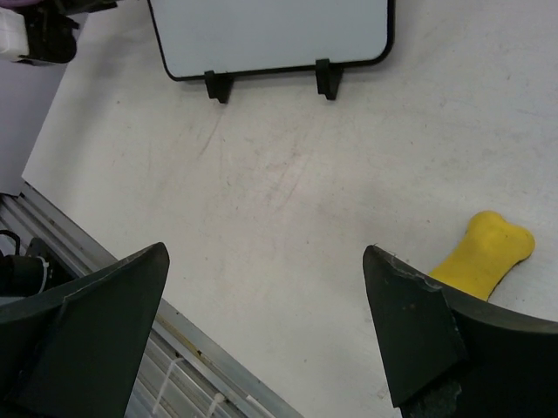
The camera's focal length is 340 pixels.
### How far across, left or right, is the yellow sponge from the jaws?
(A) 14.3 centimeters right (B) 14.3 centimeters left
A

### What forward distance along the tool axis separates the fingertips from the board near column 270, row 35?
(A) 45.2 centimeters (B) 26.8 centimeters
B

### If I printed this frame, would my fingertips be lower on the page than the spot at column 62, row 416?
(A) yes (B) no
B

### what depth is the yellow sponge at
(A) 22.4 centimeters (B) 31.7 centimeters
A

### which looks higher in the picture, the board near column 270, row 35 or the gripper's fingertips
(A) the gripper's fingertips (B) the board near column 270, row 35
B

